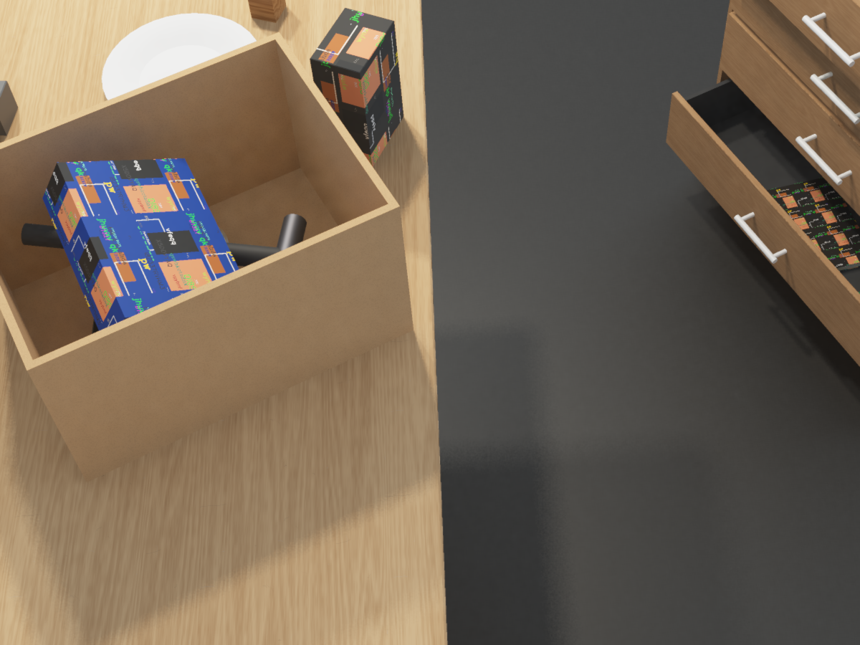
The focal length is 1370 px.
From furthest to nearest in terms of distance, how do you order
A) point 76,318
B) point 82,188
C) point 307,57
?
point 307,57
point 76,318
point 82,188

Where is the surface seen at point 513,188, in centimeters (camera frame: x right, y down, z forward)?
(17.5, -28.0, 286.9)

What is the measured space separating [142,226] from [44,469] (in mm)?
293

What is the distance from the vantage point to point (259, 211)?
5.529ft

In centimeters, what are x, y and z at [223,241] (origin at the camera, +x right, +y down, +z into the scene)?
(-22.3, -8.7, 147.7)

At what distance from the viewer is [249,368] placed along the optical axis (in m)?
1.47

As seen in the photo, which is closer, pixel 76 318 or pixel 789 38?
pixel 76 318

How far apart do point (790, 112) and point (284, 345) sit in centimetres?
132.1

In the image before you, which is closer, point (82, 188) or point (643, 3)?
point (82, 188)

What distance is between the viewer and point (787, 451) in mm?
2472

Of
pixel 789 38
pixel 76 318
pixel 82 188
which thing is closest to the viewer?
pixel 82 188

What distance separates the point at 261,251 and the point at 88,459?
0.29m

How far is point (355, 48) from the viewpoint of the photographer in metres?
1.61

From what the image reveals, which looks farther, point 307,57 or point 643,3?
point 643,3

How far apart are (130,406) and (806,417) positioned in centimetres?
148.4

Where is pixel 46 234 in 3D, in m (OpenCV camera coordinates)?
(-0.426, -0.098, 1.519)

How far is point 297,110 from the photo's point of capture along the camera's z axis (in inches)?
62.83

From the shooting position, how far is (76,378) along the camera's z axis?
1.34 meters

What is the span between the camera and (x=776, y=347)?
260.3 cm

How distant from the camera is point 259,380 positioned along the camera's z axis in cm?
149.8

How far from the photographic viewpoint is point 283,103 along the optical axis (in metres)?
1.63

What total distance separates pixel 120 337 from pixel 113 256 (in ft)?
0.34

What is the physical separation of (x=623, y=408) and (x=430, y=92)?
35.84 inches
